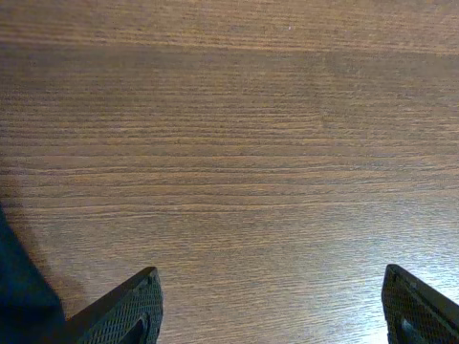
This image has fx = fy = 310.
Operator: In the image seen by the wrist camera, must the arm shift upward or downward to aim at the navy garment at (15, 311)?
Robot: Down
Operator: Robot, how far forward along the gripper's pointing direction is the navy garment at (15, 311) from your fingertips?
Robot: 4.8 cm
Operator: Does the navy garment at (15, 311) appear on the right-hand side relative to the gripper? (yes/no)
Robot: No
